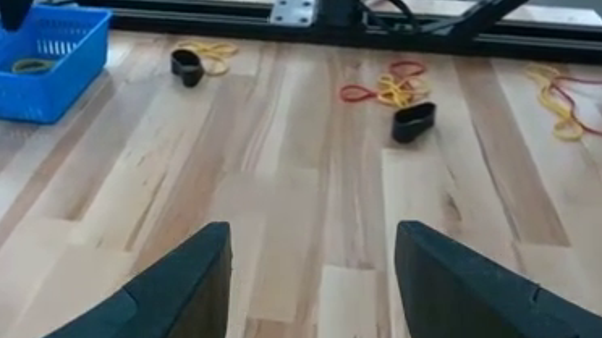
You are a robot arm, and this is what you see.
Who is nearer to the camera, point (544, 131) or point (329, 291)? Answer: point (329, 291)
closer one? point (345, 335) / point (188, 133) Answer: point (345, 335)
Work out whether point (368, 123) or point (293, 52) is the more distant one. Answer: point (293, 52)
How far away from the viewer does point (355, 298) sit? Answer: 33.7 cm
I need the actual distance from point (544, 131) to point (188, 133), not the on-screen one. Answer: 33.1 cm
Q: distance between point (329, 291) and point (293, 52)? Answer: 34.6 cm
